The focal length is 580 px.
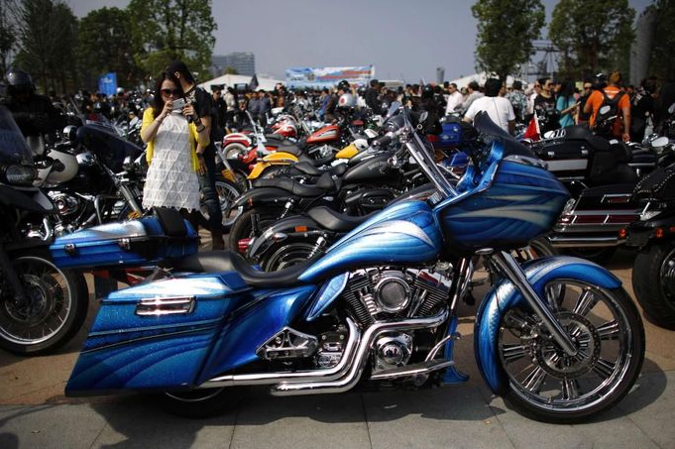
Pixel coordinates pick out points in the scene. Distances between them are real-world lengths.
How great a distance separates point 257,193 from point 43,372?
223cm

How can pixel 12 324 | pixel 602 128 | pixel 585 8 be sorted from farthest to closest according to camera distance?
pixel 585 8 → pixel 602 128 → pixel 12 324

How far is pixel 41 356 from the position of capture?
150 inches

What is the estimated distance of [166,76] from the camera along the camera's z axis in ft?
14.6

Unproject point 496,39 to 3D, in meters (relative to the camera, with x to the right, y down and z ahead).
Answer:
(11.77, -13.76, 42.94)

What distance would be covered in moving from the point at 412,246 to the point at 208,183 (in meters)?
3.29

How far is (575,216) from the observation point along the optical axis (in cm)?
513

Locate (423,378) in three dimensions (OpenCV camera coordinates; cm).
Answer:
(41, 74, 277)

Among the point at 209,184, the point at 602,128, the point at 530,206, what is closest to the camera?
the point at 530,206

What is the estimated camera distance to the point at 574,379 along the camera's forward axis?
290 centimetres

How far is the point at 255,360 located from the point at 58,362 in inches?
67.1

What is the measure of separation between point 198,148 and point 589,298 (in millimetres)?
3250

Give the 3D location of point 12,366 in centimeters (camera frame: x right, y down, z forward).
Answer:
(-210, 92, 374)

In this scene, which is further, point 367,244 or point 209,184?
point 209,184

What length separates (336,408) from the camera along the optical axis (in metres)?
3.10

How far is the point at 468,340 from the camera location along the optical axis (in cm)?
389

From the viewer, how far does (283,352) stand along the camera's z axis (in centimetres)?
279

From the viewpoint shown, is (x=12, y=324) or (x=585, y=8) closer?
(x=12, y=324)

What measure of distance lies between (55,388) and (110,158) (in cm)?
316

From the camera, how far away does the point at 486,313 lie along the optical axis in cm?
283

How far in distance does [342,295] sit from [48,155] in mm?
4381

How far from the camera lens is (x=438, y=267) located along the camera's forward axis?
9.29 ft

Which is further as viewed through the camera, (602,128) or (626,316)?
(602,128)
